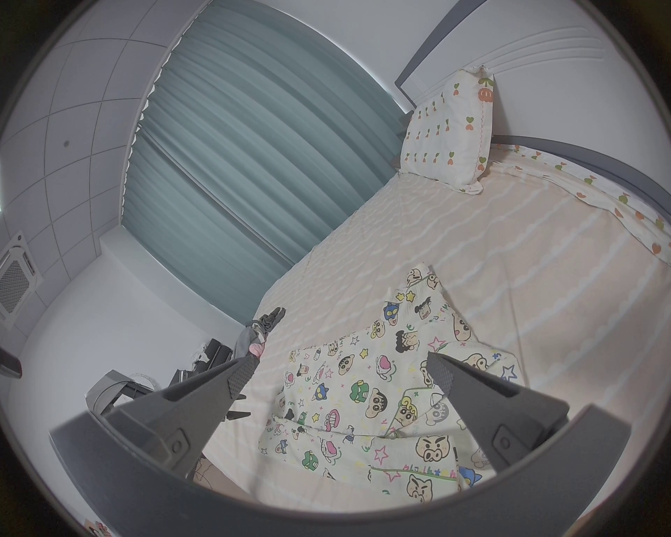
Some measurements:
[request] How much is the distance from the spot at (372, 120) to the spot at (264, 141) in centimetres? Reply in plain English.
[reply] From the spot at (372, 120) to the spot at (264, 141) it is 86.9 centimeters.
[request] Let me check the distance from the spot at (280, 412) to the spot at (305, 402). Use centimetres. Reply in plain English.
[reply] The spot at (305, 402) lies at a distance from the spot at (280, 412) of about 11.6 centimeters.
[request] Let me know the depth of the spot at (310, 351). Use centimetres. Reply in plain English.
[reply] Seen from the camera, the spot at (310, 351) lies at a depth of 54.2 centimeters.
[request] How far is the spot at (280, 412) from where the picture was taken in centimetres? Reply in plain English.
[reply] From the lens, the spot at (280, 412) is about 44.0 centimeters away.
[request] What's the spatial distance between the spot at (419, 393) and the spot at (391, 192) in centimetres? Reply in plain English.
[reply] The spot at (419, 393) and the spot at (391, 192) are 92.2 centimeters apart.
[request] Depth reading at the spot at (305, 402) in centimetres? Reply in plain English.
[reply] The camera sees the spot at (305, 402) at a depth of 41.0 centimeters.
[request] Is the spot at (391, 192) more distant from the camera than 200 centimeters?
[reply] No
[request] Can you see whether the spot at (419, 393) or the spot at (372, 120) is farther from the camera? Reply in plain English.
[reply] Of the pair the spot at (419, 393) and the spot at (372, 120), the one farther out is the spot at (372, 120).
